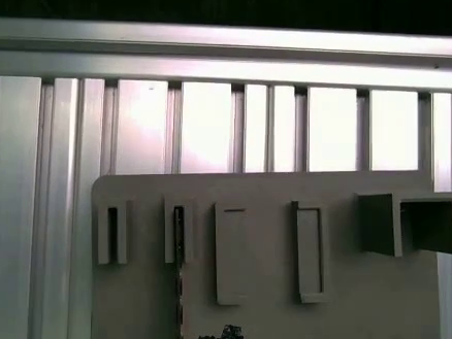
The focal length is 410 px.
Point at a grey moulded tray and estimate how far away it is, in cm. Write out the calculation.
Location: (278, 253)
Opposite edges: (94, 297), (438, 297)
Apparent span = 438 - 94 = 344 px
Physical span ≈ 20.6 cm
Distance = focal length × physical span / apparent span = 410 × 20.6 / 344 = 24.6 cm
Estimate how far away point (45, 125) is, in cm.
25.3
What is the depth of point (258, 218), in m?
0.244
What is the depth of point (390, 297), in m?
0.244
